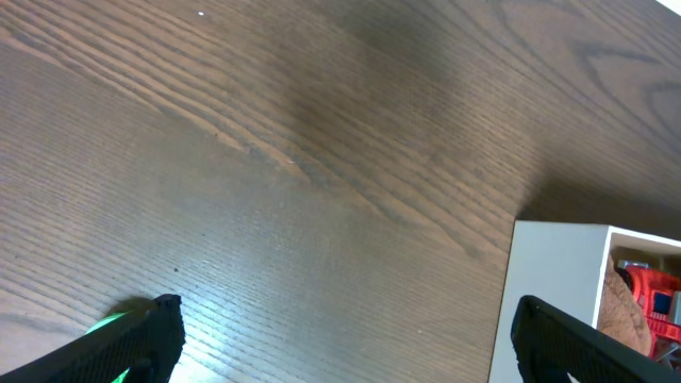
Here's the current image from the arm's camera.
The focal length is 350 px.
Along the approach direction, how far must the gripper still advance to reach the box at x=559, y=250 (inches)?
Along where the gripper points, the separation between its tips and the box at x=559, y=250 is 6.3 in.
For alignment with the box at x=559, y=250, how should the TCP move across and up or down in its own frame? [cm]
The alignment correction needed for the box at x=559, y=250 in the gripper's own frame is 17.5 cm right and 9.3 cm down.
